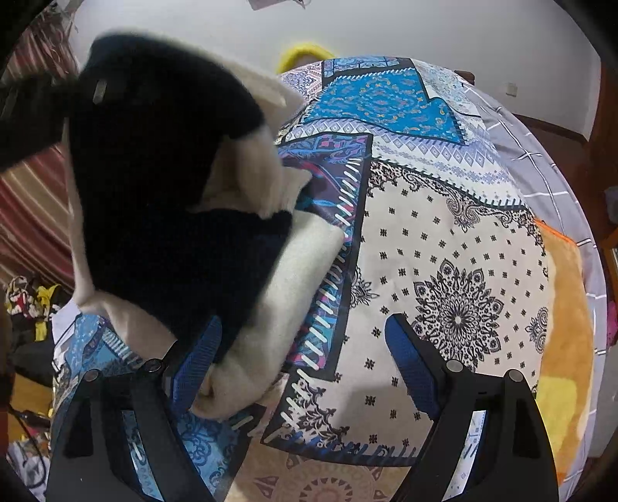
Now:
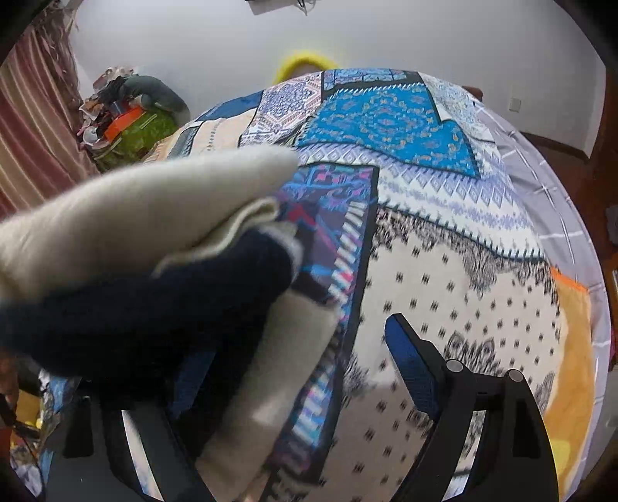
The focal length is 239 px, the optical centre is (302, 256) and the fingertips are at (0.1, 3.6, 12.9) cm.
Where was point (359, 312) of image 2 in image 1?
[360, 234]
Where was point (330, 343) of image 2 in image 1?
[337, 257]
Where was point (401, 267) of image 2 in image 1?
[392, 203]
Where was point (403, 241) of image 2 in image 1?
[393, 183]
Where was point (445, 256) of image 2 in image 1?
[430, 196]
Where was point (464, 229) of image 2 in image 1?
[447, 180]
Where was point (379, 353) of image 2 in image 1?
[379, 269]
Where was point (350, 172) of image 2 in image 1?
[349, 138]
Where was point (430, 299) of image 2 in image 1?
[420, 230]
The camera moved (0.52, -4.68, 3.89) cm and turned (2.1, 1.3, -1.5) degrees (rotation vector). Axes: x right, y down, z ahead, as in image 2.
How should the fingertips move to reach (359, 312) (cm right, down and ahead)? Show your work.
Match in image 1: (360, 234)
Lens distortion: small
With the camera's turn undone = (360, 234) rotated by (-2.1, -1.3, 1.5) degrees = (355, 244)
Disparity in y = 244 - 312 = -68 px
Pixels from centre = 244 - 256 = -12 px
Depth = (focal length * move down - pixels from centre * move ahead) / disparity = (239 * (-4.68) - (-12) * 3.89) / (-68) = (-1118.52 - (-46.68)) / (-68) = -1071.84 / (-68) = 15.8 cm
Right of the camera ~ 3.9 cm
Down from the camera ~ 3.8 cm
From the fingertips = (right, down, depth) - fingertips = (3.9, 3.8, 15.8) - (0.1, 3.6, 12.9) = (3.8, 0.2, 2.9) cm
If I closed now, would that point be between the fingertips? no
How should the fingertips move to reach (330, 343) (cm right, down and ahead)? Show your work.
Match in image 1: (337, 257)
Lens distortion: small
With the camera's turn undone = (337, 257) rotated by (-2.1, -1.3, 1.5) degrees = (331, 267)
Disparity in y = 267 - 343 = -76 px
Pixels from centre = 267 - 256 = 11 px
Depth = (focal length * move down - pixels from centre * move ahead) / disparity = (239 * (-4.68) - 11 * 3.89) / (-76) = (-1118.52 - 42.79) / (-76) = -1161.31 / (-76) = 15.3 cm
Right of the camera ~ 1.9 cm
Down from the camera ~ 5.8 cm
From the fingertips = (right, down, depth) - fingertips = (1.9, 5.8, 15.3) - (0.1, 3.6, 12.9) = (1.8, 2.2, 2.4) cm
If I closed now, would that point be between the fingertips? no
